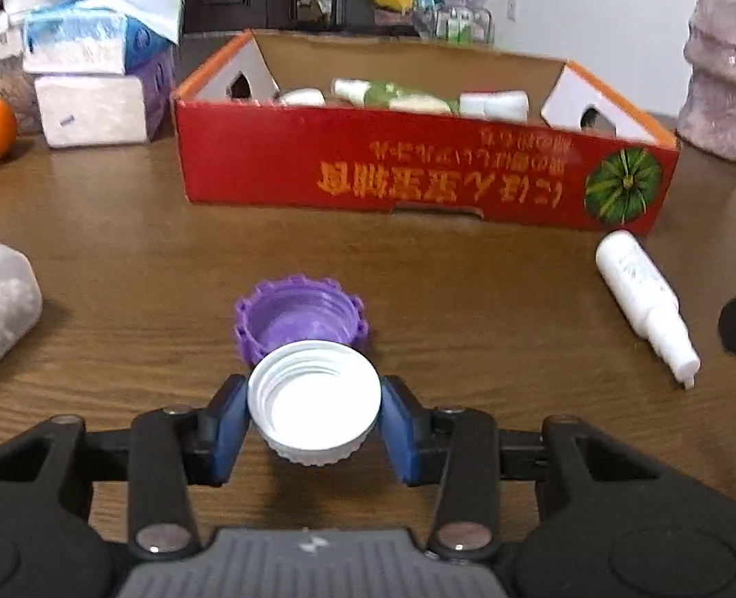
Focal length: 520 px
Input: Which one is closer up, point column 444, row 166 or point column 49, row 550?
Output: point column 49, row 550
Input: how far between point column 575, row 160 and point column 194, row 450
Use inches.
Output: 11.1in
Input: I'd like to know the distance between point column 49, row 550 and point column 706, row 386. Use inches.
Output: 10.9in
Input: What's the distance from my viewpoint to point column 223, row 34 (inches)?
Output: 158.9in
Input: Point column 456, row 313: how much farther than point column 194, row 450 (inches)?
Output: 6.1in
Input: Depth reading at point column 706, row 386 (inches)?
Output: 8.8in
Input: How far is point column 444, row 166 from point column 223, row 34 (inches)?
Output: 179.9in
